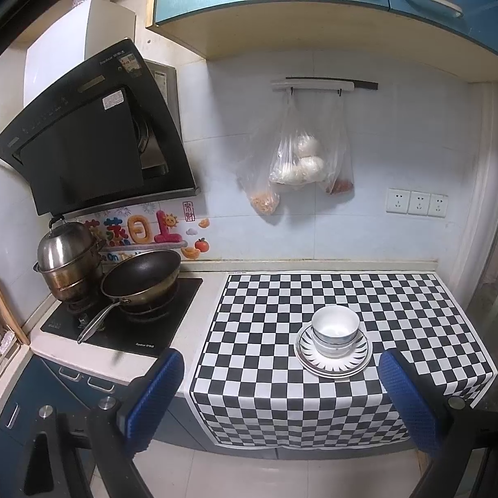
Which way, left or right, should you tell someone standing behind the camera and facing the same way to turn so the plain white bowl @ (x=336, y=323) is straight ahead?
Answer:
right
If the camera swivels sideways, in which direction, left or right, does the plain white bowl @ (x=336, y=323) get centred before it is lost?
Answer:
right
